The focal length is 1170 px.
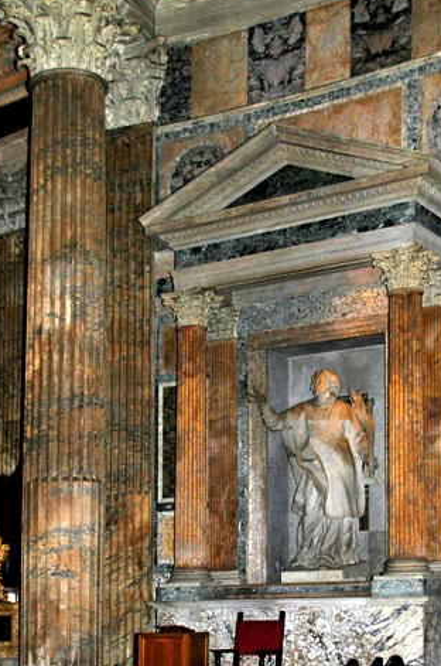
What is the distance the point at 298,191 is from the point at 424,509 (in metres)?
3.91

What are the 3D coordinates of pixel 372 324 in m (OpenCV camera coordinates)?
(1.79, -0.10, 13.78)

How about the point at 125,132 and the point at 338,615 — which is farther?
the point at 125,132

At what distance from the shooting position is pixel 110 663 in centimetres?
1422

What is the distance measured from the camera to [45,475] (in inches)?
498

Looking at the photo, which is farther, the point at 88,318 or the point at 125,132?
the point at 125,132

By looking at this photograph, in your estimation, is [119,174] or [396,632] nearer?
[396,632]

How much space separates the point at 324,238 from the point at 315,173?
0.82 meters

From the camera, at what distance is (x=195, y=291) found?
14.5 metres

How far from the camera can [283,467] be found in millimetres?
14703

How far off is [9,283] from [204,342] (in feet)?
15.9

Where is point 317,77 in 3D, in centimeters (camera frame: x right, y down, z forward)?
(121, -320, 1466)

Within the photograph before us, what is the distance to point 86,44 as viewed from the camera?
546 inches

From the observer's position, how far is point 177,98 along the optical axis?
15746 millimetres

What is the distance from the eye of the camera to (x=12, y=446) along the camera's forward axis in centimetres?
1758

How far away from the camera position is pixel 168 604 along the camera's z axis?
544 inches

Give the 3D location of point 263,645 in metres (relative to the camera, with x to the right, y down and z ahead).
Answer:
(0.45, 3.26, 12.18)

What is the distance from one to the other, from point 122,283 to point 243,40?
3.57 meters

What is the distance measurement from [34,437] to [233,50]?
595 centimetres

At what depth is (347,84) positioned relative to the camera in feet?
47.1

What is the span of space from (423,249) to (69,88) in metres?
4.55
